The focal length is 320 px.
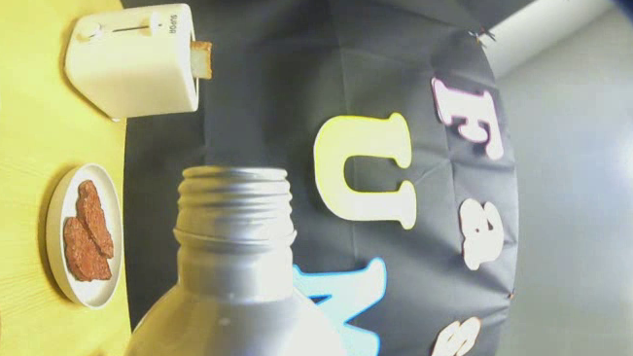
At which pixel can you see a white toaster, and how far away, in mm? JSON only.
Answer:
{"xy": [137, 62], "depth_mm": 324}

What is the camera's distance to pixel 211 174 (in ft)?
0.241

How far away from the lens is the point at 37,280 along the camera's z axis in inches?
8.47

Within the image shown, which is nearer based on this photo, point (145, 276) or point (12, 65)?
point (12, 65)

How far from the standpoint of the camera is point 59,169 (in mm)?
316

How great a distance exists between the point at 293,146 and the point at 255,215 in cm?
69.8

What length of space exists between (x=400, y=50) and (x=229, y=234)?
110.0cm

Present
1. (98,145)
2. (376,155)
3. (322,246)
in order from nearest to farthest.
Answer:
(98,145) < (322,246) < (376,155)

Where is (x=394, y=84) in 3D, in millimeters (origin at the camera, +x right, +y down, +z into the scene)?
(251, -334, 932)

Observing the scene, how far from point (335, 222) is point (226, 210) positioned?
27.93 inches

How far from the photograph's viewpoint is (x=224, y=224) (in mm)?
70

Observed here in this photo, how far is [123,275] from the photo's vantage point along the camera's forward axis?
1.550 feet

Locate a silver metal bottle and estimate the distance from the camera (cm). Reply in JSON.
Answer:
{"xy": [234, 352], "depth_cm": 5.9}

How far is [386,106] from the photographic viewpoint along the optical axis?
0.899 meters

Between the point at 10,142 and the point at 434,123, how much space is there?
3.362 feet

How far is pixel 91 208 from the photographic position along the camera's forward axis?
35.9 centimetres

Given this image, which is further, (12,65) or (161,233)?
(161,233)

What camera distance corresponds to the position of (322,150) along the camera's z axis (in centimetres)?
78.8

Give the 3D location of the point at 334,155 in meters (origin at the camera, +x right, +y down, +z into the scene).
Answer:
(0.048, -0.066, 0.799)

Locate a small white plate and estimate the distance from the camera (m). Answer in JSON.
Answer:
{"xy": [85, 236], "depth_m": 0.323}
